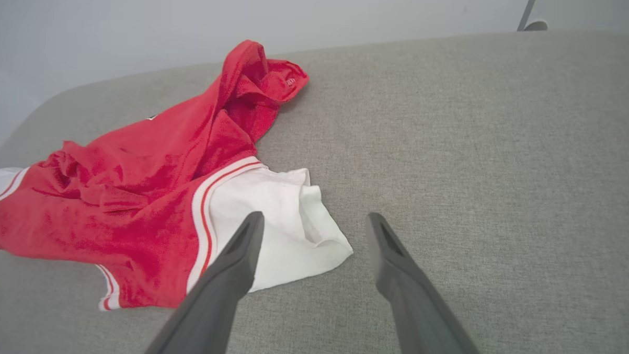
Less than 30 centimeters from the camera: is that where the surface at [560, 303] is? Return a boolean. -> True
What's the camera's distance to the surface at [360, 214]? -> It's roughly 21.1 centimeters from the lens.
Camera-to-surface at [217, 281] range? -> The camera is 7.3 centimeters from the surface at [217, 281].
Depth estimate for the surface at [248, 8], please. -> I'd say 47.7 centimeters.
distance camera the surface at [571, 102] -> About 23.6 centimeters.
